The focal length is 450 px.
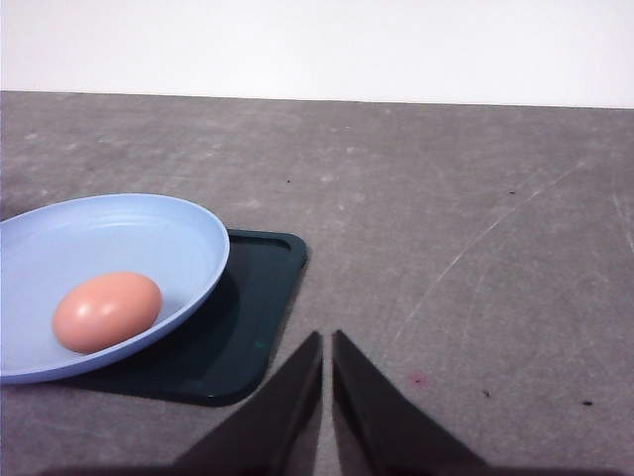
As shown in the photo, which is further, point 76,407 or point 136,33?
point 136,33

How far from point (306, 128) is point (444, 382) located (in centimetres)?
43.7

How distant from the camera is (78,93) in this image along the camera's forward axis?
0.768m

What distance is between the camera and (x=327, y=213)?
16.62 inches

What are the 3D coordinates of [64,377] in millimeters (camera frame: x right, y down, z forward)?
(-139, 75, 239)

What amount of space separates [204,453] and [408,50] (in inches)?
27.31

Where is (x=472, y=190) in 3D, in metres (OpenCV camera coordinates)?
(0.149, -0.047, 0.456)

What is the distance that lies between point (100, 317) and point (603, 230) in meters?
0.396

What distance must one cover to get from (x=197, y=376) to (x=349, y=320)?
10.2 cm

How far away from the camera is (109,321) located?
0.248 metres

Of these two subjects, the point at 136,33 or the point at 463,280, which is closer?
the point at 463,280

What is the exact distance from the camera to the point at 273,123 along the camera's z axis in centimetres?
63.3

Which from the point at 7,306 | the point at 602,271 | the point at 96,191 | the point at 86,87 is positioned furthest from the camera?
the point at 86,87

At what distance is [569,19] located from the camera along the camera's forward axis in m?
0.620

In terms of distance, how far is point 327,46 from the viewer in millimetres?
685

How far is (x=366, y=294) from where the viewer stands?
1.063ft

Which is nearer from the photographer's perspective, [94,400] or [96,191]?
[94,400]

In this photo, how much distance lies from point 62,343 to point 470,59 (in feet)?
2.086

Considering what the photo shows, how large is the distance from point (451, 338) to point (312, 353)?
0.662 feet

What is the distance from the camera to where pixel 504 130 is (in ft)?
1.967

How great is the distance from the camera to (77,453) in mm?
224

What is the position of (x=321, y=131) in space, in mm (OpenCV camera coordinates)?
(-6, -143, 608)

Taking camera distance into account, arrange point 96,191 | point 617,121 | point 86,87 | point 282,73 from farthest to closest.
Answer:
point 86,87 → point 282,73 → point 617,121 → point 96,191
